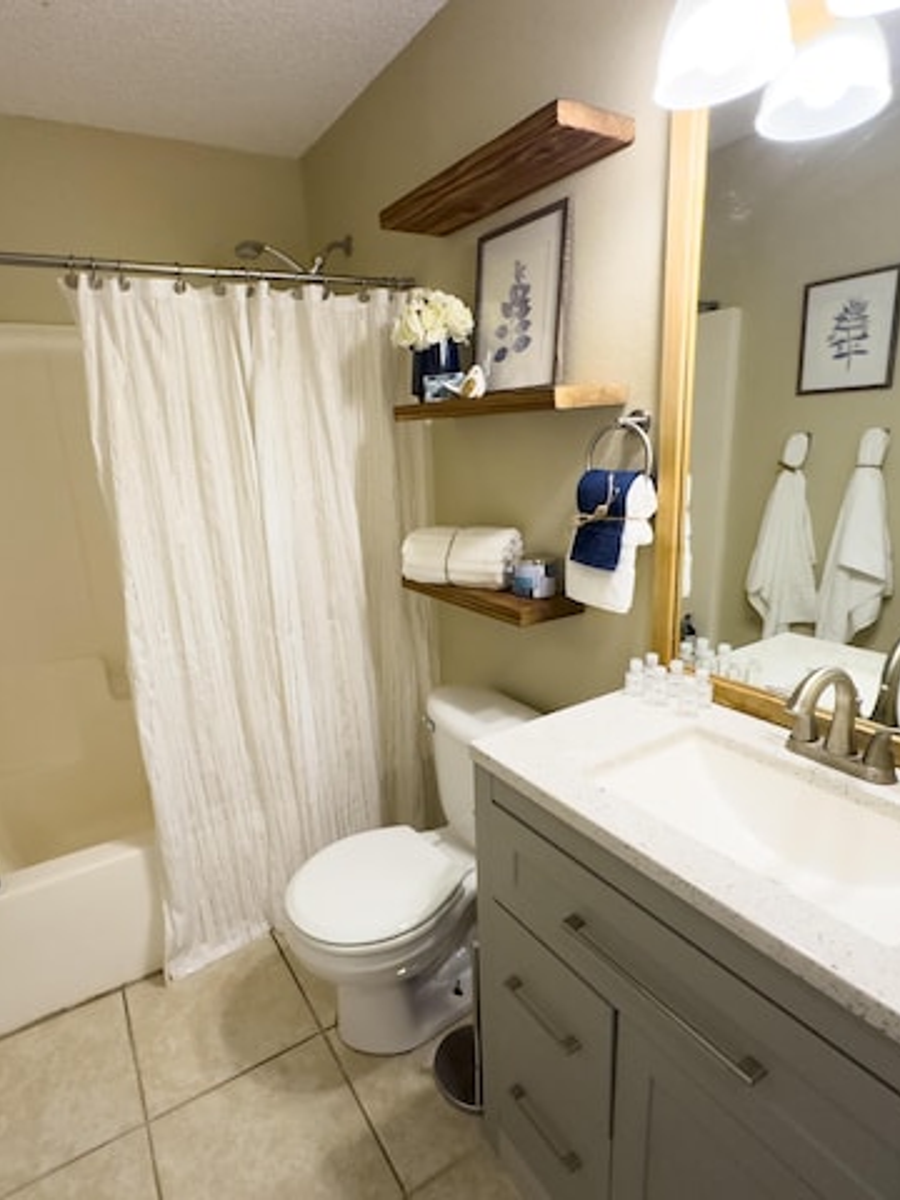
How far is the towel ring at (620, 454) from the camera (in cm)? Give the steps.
Endpoints: (586, 451), (655, 451)
Physical span ≈ 13.2 cm
Span in the image = 655 - 586 = 69 px
Focal length ≈ 640 px
Distance from the camera = focal length * physical span / span in the image = 640 * 13.2 / 69 = 122.4 cm
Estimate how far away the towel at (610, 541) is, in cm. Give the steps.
Endpoints: (622, 470), (601, 611)
Physical span ≈ 27.6 cm
Span in the image = sqrt((622 - 601)^2 + (611 - 470)^2) = 143 px
Distance from the camera = focal length * physical span / span in the image = 640 * 27.6 / 143 = 123.5 cm
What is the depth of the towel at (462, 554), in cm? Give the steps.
Endpoints: (401, 549), (522, 553)
Physical span ≈ 29.8 cm
Span in the image = sqrt((522 - 401)^2 + (553 - 549)^2) = 121 px
Distance from the camera = focal length * physical span / span in the image = 640 * 29.8 / 121 = 157.6 cm
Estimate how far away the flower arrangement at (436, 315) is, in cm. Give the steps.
Endpoints: (391, 319), (474, 319)
Physical span ≈ 18.9 cm
Span in the image = 474 - 391 = 83 px
Distance from the camera = focal length * physical span / span in the image = 640 * 18.9 / 83 = 145.7 cm
